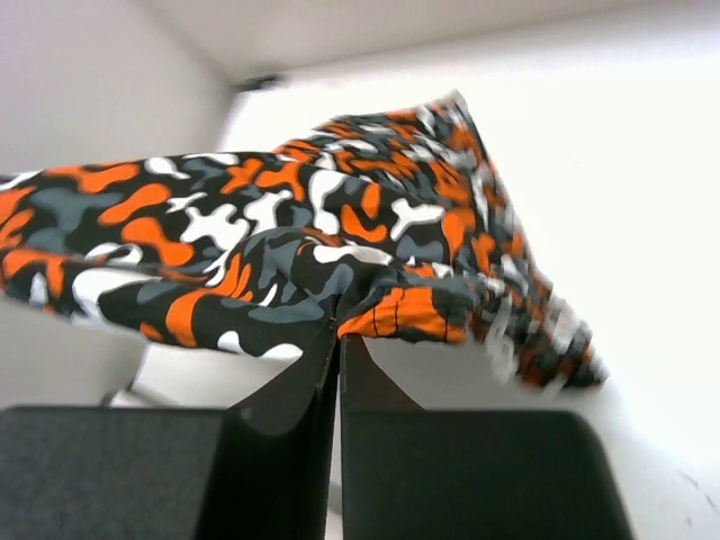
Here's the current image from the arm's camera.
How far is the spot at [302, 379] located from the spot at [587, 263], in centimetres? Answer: 51.5 cm
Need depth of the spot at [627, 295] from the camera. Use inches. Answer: 19.3 in
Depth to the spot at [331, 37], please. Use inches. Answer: 30.5 in
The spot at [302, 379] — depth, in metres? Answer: 0.091 m
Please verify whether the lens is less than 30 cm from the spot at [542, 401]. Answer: no
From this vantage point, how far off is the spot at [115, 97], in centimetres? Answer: 78.7 cm
